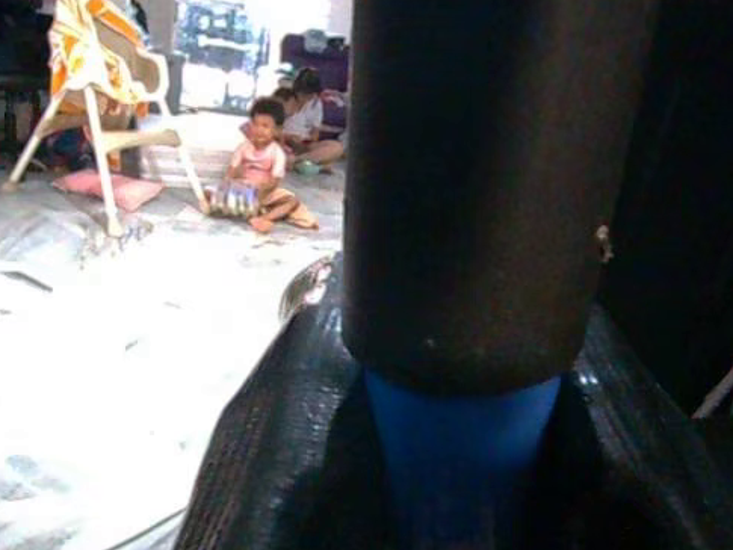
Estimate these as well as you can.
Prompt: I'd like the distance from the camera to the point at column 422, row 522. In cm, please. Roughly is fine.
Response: The camera is 7 centimeters from the point at column 422, row 522.

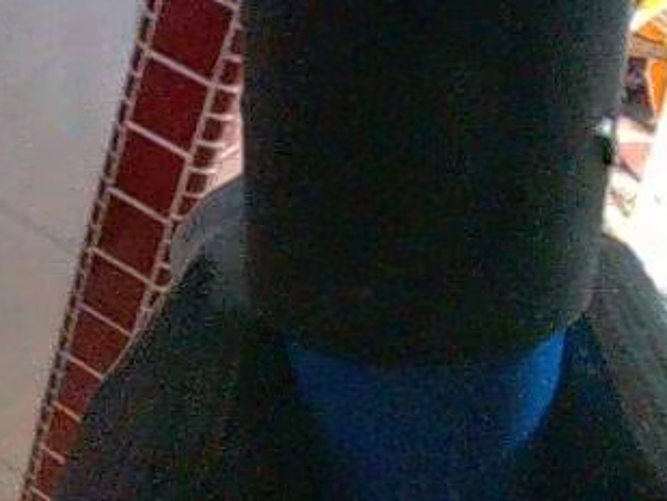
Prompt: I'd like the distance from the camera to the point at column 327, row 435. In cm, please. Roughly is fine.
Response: The camera is 6 centimeters from the point at column 327, row 435.

